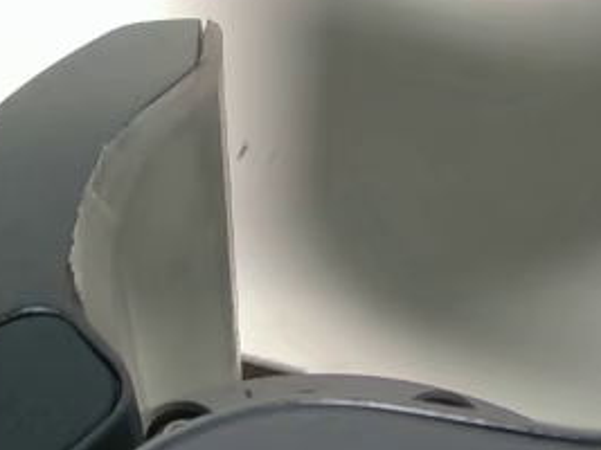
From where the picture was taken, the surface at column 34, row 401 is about 66 millimetres away.
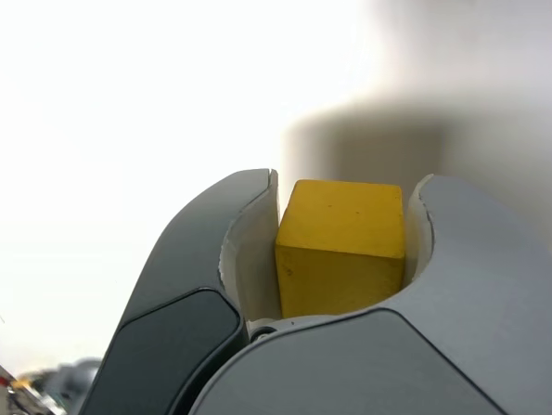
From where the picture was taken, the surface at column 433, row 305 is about 61 millimetres away.
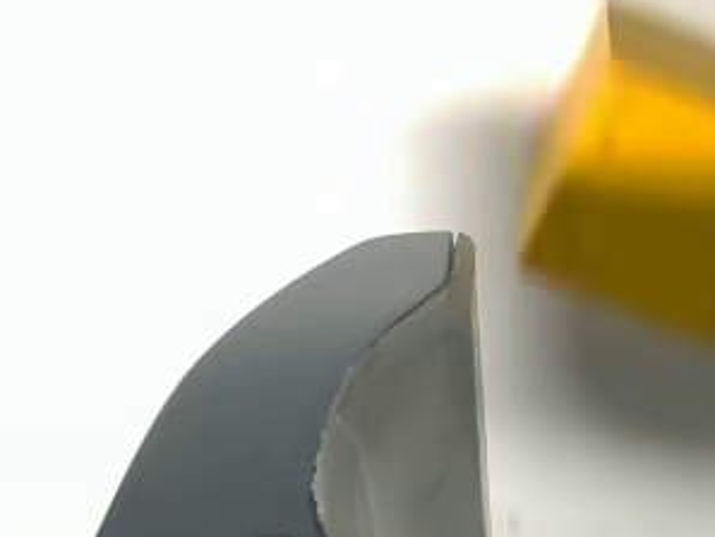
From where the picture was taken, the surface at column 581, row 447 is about 231 millimetres away.
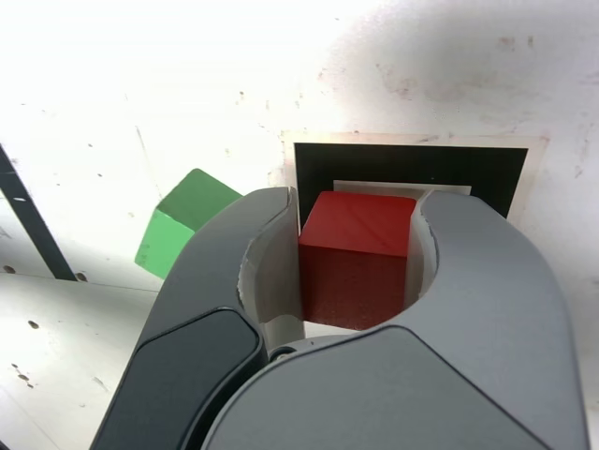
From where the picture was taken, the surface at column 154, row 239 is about 165 millimetres away.
